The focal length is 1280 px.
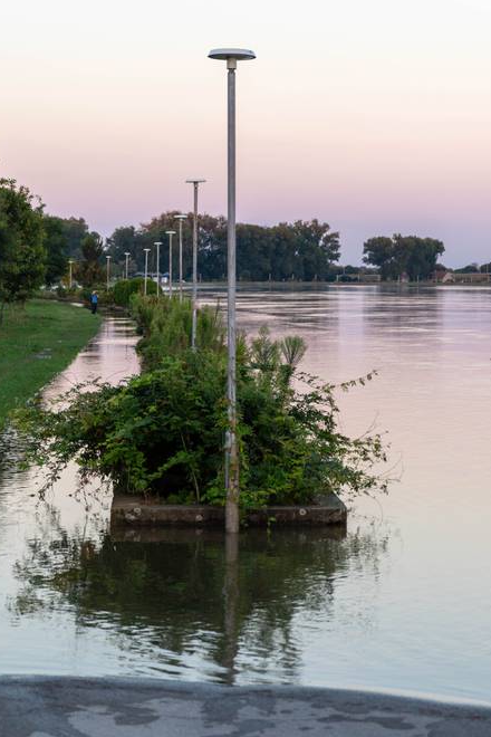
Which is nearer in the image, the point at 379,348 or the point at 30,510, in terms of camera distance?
the point at 30,510

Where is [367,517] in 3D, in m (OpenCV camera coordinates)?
(1.25, 1.52, 13.18)

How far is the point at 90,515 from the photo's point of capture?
13.2m

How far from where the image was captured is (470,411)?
21842 millimetres

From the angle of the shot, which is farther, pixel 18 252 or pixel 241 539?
pixel 18 252

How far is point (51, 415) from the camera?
45.6ft

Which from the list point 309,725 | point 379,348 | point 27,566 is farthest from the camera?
point 379,348

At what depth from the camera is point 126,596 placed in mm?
9794

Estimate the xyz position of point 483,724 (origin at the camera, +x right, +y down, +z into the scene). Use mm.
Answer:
(1226, 1829, 6686)

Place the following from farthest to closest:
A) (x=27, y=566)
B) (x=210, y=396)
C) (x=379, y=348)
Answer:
(x=379, y=348) → (x=210, y=396) → (x=27, y=566)

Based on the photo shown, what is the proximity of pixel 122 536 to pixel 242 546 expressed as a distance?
1.21 meters

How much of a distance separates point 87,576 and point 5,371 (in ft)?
63.7

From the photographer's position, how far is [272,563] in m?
11.0

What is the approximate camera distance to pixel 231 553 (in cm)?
1138

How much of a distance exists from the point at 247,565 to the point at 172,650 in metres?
2.62

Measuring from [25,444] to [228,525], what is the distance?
20.0ft

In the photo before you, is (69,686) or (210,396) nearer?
(69,686)

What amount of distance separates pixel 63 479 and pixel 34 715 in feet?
29.0

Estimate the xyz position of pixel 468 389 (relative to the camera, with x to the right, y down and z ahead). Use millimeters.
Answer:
(4478, 413, 25916)

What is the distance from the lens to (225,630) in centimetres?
883

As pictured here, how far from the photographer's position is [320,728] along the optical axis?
6.59m

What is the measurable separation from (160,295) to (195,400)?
139ft

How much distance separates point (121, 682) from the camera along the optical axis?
738 centimetres
